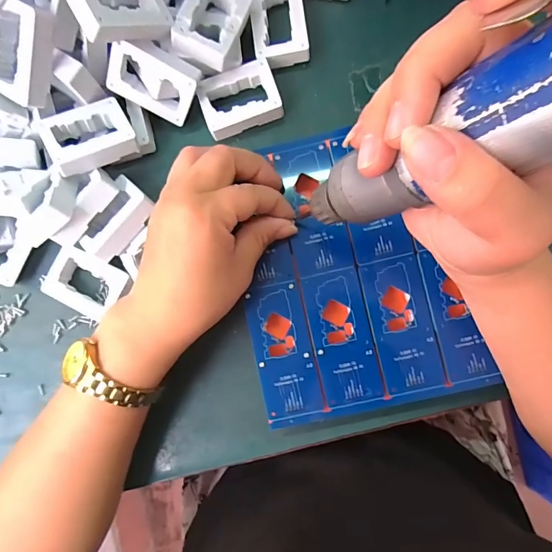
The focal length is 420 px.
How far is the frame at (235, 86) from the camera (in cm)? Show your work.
Opposite edges: (202, 114), (277, 86)
True size ≈ 5.8 cm
Apparent size = √((277 - 202)² + (114 - 86)²) = 80 px
Distance from the camera = focal length · true size / apparent size = 420 · 5.8 / 80 = 30.4 cm
